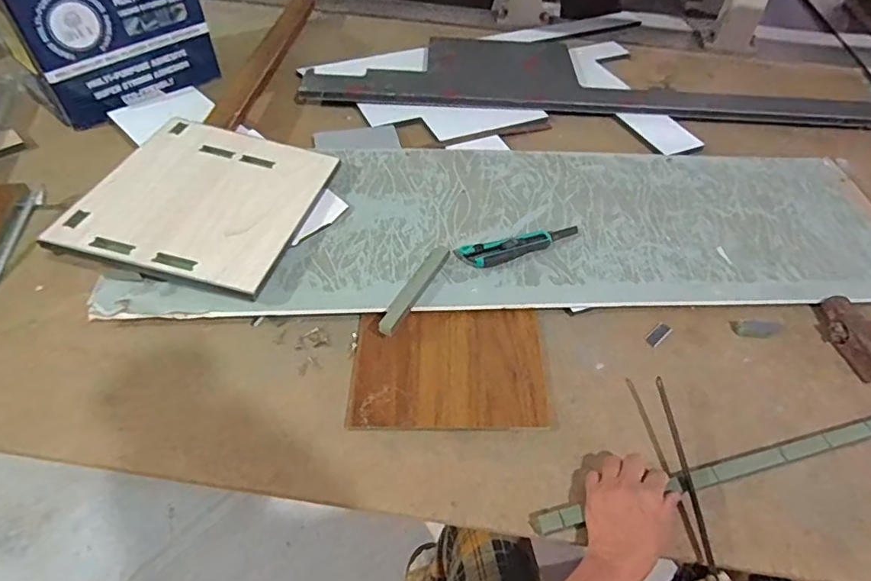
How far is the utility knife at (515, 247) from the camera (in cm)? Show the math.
Edge pixels: (455, 255), (578, 232)
Real size parallel to the image plane ≈ 18.4 cm
Apparent size = sqrt((578 - 455)^2 + (255 - 232)^2) = 125 px
Focal length ≈ 540 px
Depth = focal length * real size / apparent size = 540 * 18.4 / 125 = 79.5 cm
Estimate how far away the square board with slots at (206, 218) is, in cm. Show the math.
Edge pixels: (38, 241), (337, 157)
Real size parallel to the image plane ≈ 44.6 cm
Apparent size = sqrt((337 - 38)^2 + (241 - 157)^2) = 311 px
Depth = focal length * real size / apparent size = 540 * 44.6 / 311 = 77.4 cm
